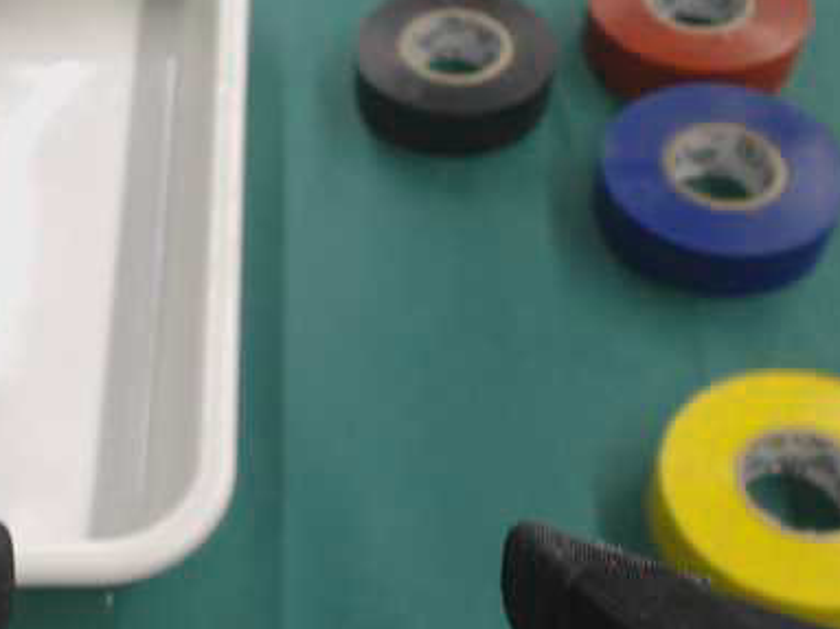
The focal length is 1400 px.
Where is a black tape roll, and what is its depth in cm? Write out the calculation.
Pixel: (457, 60)
Opposite edges: (358, 70), (553, 70)
Size in the image = 553 - 358 = 195 px
Actual size ~ 6.3 cm
Depth = focal length * actual size / size in the image = 1400 * 6.3 / 195 = 45.2 cm
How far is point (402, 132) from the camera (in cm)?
45.7
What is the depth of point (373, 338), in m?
0.417
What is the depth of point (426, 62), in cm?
47.2
